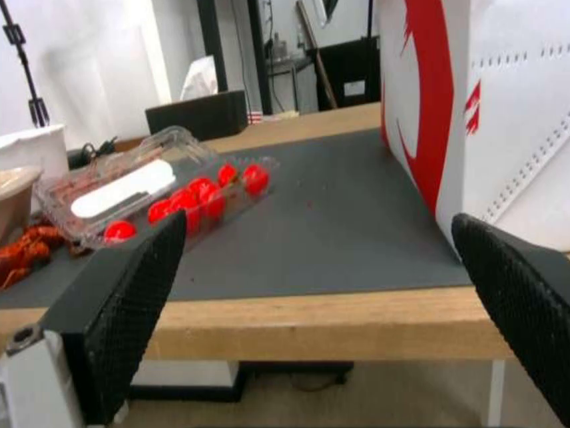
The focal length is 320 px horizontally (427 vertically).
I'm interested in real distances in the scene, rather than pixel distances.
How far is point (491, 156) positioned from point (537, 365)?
141 millimetres

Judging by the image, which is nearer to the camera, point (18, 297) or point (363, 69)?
point (18, 297)

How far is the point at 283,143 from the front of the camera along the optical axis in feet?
2.01

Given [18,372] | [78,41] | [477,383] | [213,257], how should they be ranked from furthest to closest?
[477,383]
[78,41]
[213,257]
[18,372]

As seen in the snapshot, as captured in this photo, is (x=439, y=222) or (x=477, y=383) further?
(x=477, y=383)

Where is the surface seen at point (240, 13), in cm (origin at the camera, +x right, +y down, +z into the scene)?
(-18.2, -61.5, 131.0)

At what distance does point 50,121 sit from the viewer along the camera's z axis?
3.198ft

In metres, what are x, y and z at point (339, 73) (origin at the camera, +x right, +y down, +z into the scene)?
(0.451, -0.877, 2.668)

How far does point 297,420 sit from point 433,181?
0.99 meters

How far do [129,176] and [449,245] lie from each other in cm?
38.1

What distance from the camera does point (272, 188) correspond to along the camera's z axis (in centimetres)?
41.6

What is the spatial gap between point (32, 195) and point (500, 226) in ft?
1.46

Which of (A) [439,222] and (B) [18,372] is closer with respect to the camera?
(B) [18,372]

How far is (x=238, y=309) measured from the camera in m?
0.23

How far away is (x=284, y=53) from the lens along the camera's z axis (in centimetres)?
189.9

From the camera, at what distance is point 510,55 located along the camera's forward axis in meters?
0.18

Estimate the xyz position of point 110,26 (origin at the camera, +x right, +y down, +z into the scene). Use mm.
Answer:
(-464, -375, 855)

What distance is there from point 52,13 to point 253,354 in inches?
40.12

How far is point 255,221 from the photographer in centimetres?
34.7

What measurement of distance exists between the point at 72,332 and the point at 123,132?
3.159ft

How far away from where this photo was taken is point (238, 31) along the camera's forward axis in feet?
4.23

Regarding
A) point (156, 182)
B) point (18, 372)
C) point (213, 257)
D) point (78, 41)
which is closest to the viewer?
point (18, 372)

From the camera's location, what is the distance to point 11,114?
3.264 ft
